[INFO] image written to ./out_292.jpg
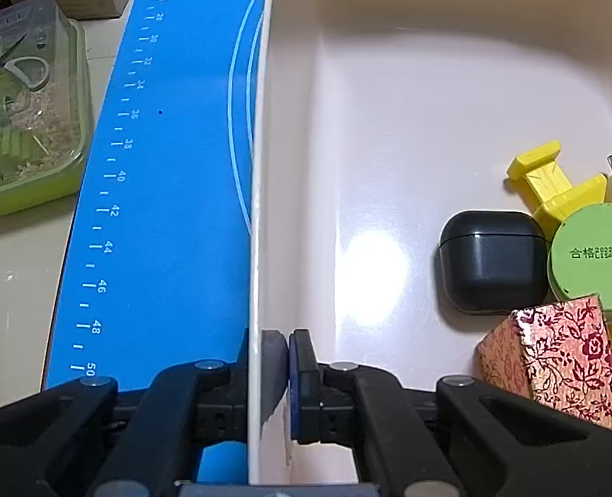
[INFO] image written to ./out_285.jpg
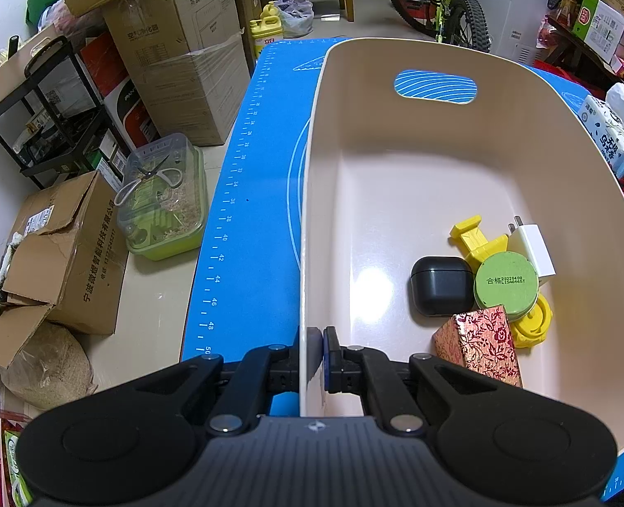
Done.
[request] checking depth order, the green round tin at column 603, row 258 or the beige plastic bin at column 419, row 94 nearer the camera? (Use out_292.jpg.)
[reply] The green round tin
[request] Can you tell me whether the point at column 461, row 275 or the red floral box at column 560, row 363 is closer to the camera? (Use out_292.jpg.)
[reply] The red floral box at column 560, row 363
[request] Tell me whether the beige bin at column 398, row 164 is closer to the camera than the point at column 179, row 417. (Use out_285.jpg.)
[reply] No
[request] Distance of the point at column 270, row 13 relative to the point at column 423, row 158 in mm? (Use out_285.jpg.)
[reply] 1449 mm
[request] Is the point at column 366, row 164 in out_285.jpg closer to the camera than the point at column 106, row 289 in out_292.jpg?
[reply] No
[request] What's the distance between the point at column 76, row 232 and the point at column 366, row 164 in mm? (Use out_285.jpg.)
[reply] 670 mm
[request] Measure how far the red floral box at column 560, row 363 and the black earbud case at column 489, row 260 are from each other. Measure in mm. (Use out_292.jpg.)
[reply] 56 mm
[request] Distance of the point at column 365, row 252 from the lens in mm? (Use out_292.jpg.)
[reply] 229 mm
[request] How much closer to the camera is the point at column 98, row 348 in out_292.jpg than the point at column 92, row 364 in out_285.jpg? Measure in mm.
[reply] 419 mm
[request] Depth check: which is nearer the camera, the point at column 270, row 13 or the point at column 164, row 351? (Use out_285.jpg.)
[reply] The point at column 164, row 351
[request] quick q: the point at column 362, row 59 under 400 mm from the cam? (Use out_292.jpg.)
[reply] Yes
